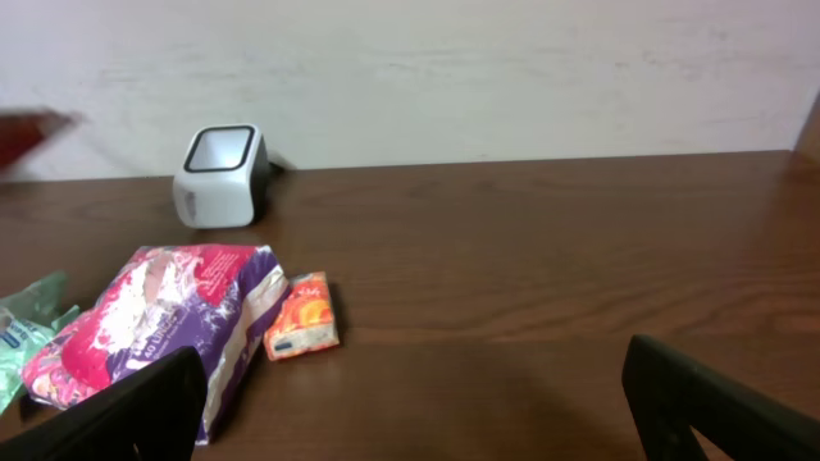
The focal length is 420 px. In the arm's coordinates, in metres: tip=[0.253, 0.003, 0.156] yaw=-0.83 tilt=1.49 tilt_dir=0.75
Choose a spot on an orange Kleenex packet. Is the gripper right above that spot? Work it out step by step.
Orange Kleenex packet: pixel (303, 333)
Spot straight below the gripper: below the image
Offset right in the image: about -0.083 m
Offset up in the image: about 0.155 m
Image right, in the arm's axes = (cos(yaw), sin(yaw)) = (cos(-0.83), sin(-0.83)) = (0.675, -0.738)
Image up, in the arm's axes = (-sin(yaw), cos(yaw)) = (0.738, 0.675)
Move = offset right * image right + offset up * image up = -0.083 * (0.675, -0.738) + 0.155 * (0.738, 0.675) = (0.058, 0.166) m
Target = tip + move = (0.253, 0.003) + (0.058, 0.166) = (0.311, 0.169) m
Length of the move = sqrt(0.058^2 + 0.166^2) = 0.176 m
Lined up (within 0.02 m)? 0.176 >= 0.02, so no
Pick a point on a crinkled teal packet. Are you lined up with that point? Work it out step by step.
Crinkled teal packet: pixel (32, 320)
Spot straight below the gripper: below the image
Offset right in the image: about -0.287 m
Offset up in the image: about 0.165 m
Image right, in the arm's axes = (cos(yaw), sin(yaw)) = (cos(-0.83), sin(-0.83)) = (0.675, -0.738)
Image up, in the arm's axes = (-sin(yaw), cos(yaw)) = (0.738, 0.675)
Move = offset right * image right + offset up * image up = -0.287 * (0.675, -0.738) + 0.165 * (0.738, 0.675) = (-0.072, 0.323) m
Target = tip + move = (0.253, 0.003) + (-0.072, 0.323) = (0.181, 0.326) m
Length of the move = sqrt((-0.072)^2 + 0.323^2) = 0.331 m
Lined up (within 0.02 m)? 0.331 >= 0.02, so no
